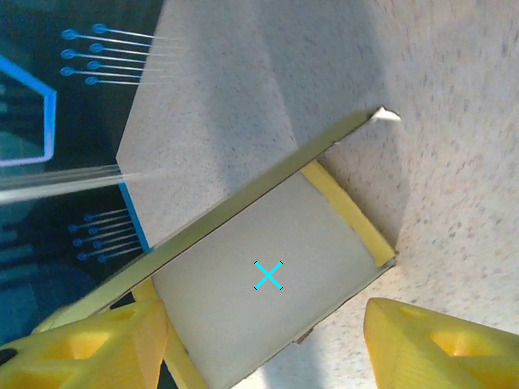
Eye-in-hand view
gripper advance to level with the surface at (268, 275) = 15.3 centimetres
